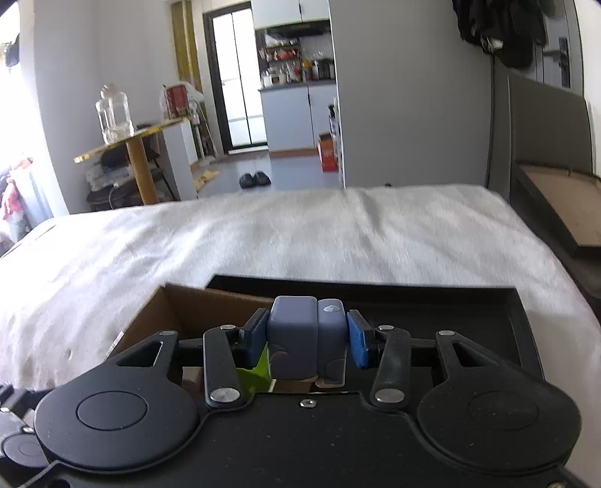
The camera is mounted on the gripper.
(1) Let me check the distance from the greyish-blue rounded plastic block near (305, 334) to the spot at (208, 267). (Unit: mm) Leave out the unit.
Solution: 389
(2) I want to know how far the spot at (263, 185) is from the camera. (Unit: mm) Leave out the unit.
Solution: 2100
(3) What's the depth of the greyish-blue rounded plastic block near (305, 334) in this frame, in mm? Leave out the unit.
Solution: 115
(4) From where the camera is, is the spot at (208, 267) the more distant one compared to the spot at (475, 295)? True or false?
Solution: true
